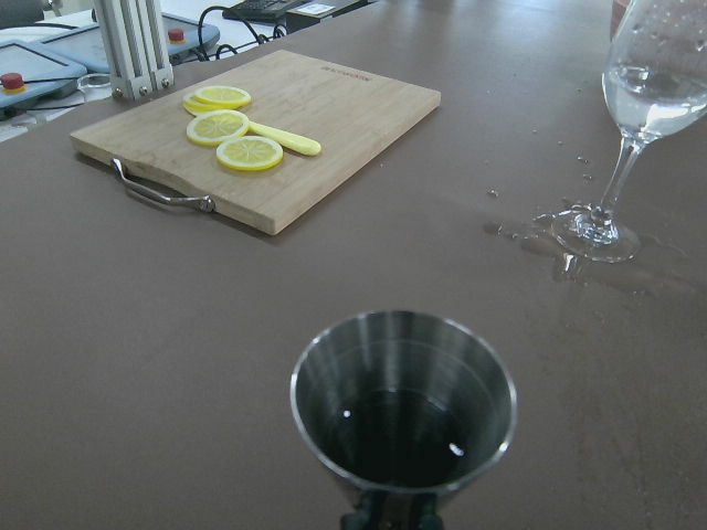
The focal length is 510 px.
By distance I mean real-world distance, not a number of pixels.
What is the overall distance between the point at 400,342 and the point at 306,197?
10.10 inches

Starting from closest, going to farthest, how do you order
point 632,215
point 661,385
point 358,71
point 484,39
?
1. point 661,385
2. point 632,215
3. point 358,71
4. point 484,39

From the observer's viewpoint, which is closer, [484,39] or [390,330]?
[390,330]

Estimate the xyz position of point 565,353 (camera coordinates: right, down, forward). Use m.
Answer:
(0.134, 0.055, 0.326)

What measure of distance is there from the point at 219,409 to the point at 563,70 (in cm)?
71.1

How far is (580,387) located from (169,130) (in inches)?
16.34

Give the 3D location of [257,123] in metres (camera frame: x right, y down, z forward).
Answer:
(-0.096, -0.145, 0.515)

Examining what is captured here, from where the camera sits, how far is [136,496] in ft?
0.791

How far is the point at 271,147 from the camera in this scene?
0.461 m

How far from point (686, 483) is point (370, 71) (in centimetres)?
59.9

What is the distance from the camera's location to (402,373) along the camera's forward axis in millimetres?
189

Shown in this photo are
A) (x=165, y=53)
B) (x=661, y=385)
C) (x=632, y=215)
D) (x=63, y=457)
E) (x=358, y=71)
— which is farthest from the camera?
(x=358, y=71)

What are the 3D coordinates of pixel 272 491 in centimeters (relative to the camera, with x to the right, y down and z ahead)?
(-3.9, 10.8, 24.7)

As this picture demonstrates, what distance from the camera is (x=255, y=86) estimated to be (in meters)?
0.590

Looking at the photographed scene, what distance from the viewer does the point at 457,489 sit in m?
0.142

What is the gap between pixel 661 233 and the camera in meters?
0.439

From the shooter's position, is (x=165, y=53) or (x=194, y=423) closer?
(x=194, y=423)

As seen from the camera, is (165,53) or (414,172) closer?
(414,172)

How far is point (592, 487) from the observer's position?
25.8 centimetres

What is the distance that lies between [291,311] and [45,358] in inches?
5.75

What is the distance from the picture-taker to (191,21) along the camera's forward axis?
1.070 metres

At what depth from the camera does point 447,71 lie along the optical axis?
2.363 feet

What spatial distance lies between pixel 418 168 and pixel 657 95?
0.727 ft
